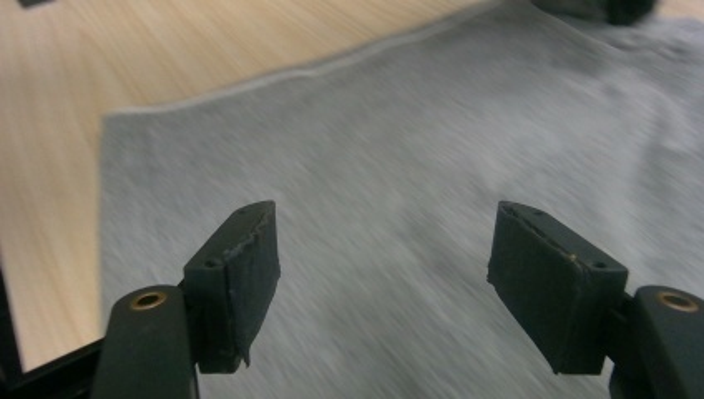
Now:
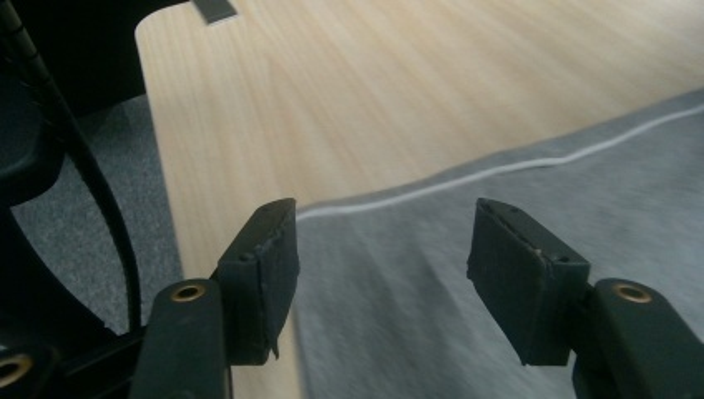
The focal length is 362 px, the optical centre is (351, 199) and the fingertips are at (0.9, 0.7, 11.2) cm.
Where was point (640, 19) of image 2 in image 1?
out of view
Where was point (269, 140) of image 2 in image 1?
[77, 102]
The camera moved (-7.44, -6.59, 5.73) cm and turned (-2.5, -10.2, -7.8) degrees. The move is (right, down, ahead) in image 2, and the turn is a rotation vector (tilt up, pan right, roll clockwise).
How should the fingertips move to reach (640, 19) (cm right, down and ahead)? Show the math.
Match in image 1: out of view, so can't triangulate
Depth ≈ 21.3 cm
Right of the camera = (x − centre x) × depth ÷ focal length = (640 − 351) × 21.3 ÷ 362 = 17.0 cm
Down from the camera = (y − centre y) × depth ÷ focal length = (19 − 199) × 21.3 ÷ 362 = -10.6 cm
From the fingertips = (right, down, depth) − fingertips = (17.0, -10.6, 21.3) − (0.9, 0.7, 11.2) = (16.1, -11.3, 10.1) cm
If I closed now, would that point be between the fingertips? no
